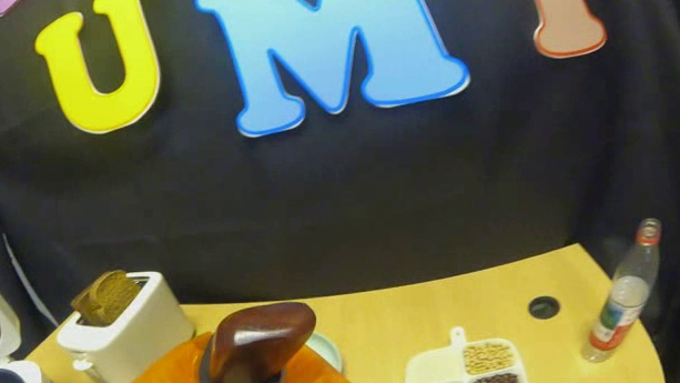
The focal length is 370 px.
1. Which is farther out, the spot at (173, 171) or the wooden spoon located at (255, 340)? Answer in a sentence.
Out of the spot at (173, 171) and the wooden spoon located at (255, 340), the one further from the camera is the spot at (173, 171).
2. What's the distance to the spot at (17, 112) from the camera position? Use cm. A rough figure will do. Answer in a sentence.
The spot at (17, 112) lies at roughly 51 cm from the camera.
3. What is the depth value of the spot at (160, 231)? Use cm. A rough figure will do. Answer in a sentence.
The camera sees the spot at (160, 231) at a depth of 60 cm.
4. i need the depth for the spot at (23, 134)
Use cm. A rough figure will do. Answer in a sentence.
In this image, the depth of the spot at (23, 134) is roughly 53 cm.
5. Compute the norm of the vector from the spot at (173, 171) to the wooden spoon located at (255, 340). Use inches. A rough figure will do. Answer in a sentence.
The actual distance between the spot at (173, 171) and the wooden spoon located at (255, 340) is close to 21 in.
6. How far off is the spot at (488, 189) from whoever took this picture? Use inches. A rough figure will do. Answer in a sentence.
Relative to the camera, the spot at (488, 189) sits at a depth of 20 in.
